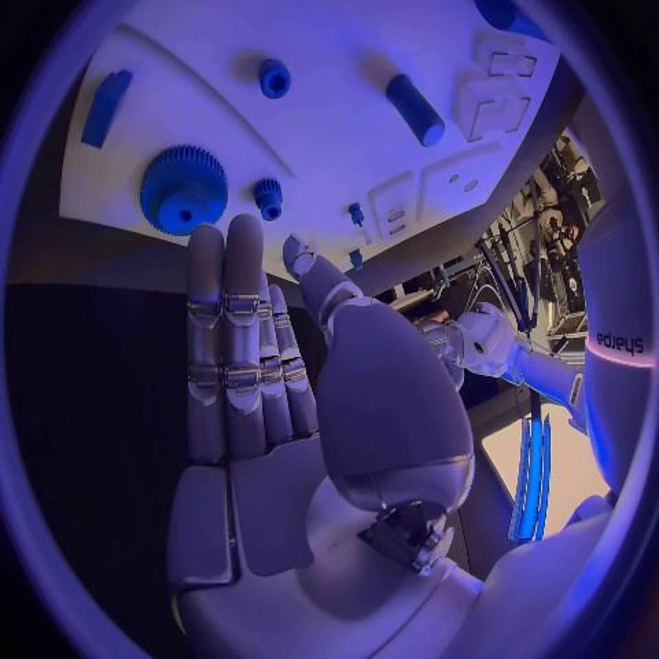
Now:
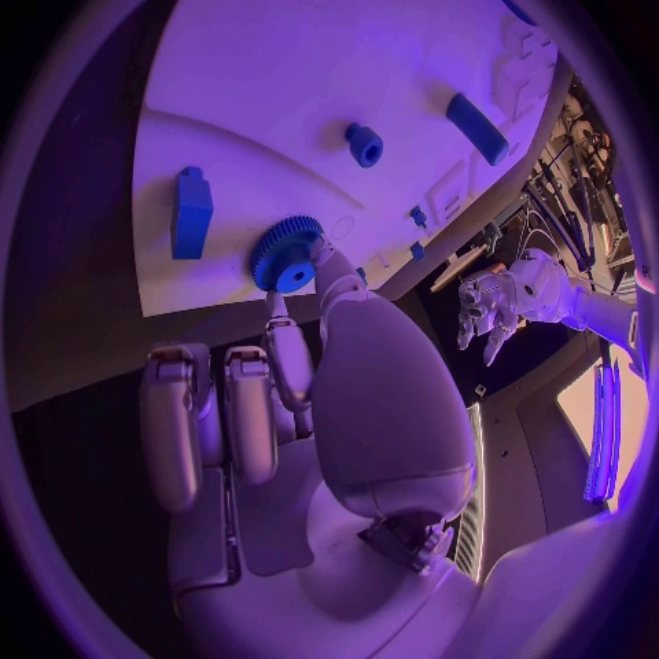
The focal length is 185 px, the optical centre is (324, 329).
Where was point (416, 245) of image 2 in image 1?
[356, 252]
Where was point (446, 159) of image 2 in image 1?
[393, 160]
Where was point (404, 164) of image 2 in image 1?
[338, 136]
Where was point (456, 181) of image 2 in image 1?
[402, 191]
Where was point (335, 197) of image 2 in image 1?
[257, 147]
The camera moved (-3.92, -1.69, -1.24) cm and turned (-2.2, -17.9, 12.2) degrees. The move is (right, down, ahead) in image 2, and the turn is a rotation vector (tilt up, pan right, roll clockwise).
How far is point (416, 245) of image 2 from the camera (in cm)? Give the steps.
Same point in image 1: (356, 252)
Lens distortion: too large to triangulate
Depth by eye ≈ 26.5 cm
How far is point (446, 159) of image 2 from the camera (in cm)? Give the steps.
Same point in image 1: (393, 160)
Lens distortion: too large to triangulate
Depth by eye ≈ 11.8 cm
